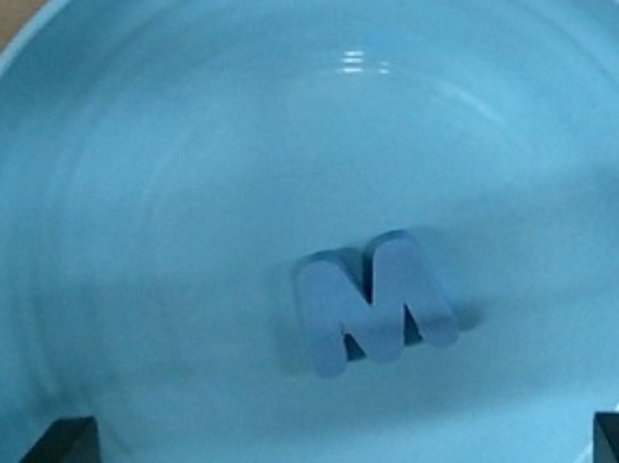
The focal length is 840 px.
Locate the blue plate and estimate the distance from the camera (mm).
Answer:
(141, 162), 212 mm

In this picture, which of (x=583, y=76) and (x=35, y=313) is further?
(x=35, y=313)

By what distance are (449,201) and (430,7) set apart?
0.05 metres

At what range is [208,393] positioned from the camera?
230 mm

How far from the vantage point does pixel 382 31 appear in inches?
7.62

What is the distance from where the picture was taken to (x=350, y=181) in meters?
0.21

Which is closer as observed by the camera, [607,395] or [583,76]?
[583,76]

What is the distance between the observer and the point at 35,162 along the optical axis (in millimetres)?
207

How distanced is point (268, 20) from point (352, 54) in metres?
0.02

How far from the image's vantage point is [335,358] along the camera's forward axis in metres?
0.21

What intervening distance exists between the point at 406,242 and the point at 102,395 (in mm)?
90

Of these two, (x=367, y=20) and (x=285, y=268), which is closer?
(x=367, y=20)

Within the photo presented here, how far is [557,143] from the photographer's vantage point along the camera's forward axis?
0.650 feet

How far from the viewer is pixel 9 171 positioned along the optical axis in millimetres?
204

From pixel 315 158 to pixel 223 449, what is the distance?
83mm

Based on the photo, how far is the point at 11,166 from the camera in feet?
0.67

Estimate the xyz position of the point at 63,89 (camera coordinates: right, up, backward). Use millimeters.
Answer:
(-57, 34, -198)

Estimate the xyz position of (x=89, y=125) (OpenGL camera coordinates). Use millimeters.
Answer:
(-52, 26, -206)
